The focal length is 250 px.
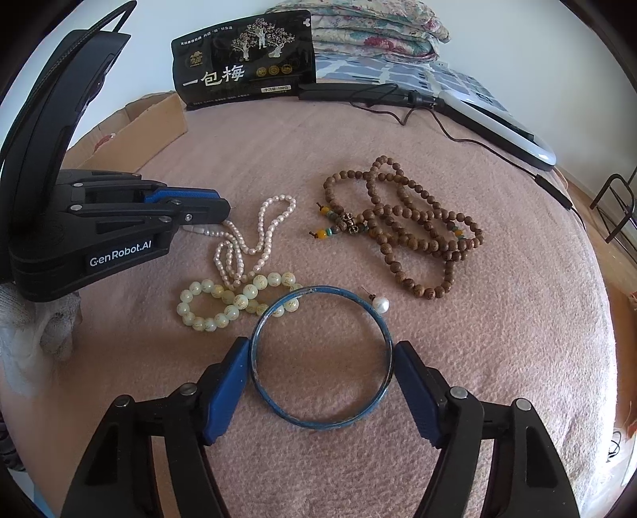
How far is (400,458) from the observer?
88mm

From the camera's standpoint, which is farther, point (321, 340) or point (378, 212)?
point (378, 212)

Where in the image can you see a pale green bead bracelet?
(231, 302)

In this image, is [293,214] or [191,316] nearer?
[191,316]

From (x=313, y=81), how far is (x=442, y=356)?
39.7cm

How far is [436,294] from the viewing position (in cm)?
12.8

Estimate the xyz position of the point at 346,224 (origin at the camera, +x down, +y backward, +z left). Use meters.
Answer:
(-0.033, -0.152, -0.016)

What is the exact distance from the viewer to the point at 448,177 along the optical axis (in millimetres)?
194

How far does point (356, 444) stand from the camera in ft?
0.306

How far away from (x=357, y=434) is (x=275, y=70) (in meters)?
0.427

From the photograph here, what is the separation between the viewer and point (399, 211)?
14.5 centimetres

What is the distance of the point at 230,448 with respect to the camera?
3.56 inches

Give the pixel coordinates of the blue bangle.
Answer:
(320, 354)

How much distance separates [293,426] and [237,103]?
41.9 centimetres

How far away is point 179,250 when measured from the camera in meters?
0.148

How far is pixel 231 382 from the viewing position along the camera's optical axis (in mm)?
85

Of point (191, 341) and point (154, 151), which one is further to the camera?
point (154, 151)

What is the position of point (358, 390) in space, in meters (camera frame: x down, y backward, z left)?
(0.054, -0.106, -0.018)

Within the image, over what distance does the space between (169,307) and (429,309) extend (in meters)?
0.152
